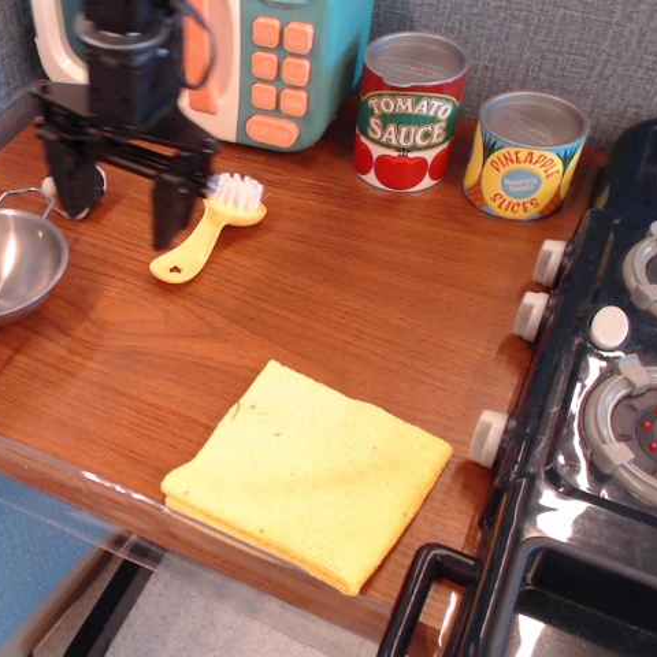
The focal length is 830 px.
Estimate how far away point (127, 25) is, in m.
0.349
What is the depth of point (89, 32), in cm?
35.5
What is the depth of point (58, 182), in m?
0.426
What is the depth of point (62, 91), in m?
0.405
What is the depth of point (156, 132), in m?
0.386
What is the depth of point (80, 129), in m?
0.415
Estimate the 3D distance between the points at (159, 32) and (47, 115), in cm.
8.6
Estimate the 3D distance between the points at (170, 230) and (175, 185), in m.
0.029
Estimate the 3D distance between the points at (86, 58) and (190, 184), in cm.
7.3
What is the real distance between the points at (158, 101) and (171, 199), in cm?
4.5
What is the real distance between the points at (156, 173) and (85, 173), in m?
0.050
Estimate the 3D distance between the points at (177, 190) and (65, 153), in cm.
6.3
